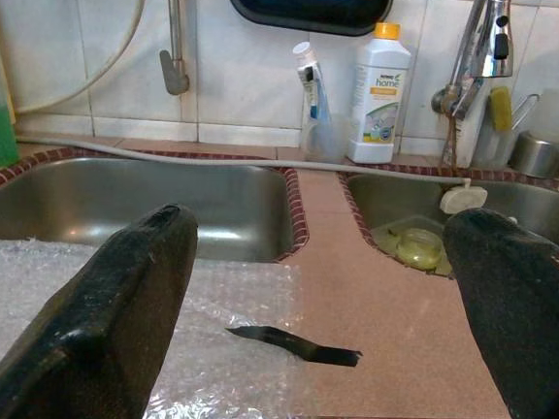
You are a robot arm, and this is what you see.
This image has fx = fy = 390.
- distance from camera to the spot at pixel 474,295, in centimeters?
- about 9.0 centimeters
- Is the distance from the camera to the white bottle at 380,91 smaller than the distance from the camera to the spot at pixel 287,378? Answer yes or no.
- no
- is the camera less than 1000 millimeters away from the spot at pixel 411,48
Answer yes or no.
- yes
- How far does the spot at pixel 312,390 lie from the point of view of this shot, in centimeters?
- about 25.0 centimeters
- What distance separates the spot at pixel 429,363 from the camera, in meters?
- about 0.284 meters
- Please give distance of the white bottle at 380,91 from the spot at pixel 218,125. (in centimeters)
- about 29.6 centimeters
